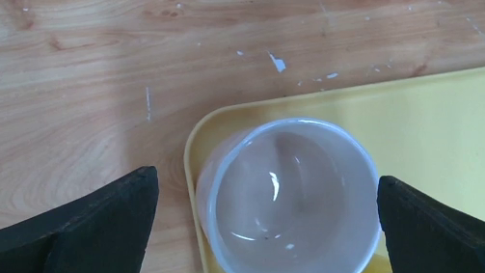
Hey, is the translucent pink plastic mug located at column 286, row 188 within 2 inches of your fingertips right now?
Nope

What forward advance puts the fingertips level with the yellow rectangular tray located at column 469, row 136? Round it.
12 centimetres ahead.

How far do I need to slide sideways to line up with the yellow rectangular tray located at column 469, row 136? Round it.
16 centimetres right to line up with the yellow rectangular tray located at column 469, row 136.

